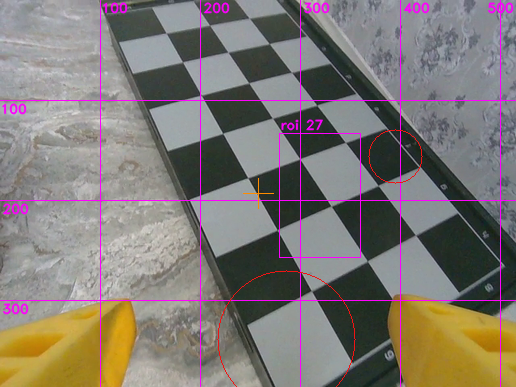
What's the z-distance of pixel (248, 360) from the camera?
0.187 m.
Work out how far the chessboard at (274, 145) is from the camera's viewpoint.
0.220 m.
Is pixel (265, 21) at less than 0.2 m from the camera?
No.
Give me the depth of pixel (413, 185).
0.217 m.
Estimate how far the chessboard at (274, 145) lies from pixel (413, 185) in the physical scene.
0.100 m.
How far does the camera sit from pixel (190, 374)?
0.180 m.
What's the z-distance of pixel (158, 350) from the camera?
0.184 m.
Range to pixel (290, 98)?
0.245 m.
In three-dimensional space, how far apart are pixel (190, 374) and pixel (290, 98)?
0.200 m.
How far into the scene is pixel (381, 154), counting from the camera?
0.228 m.
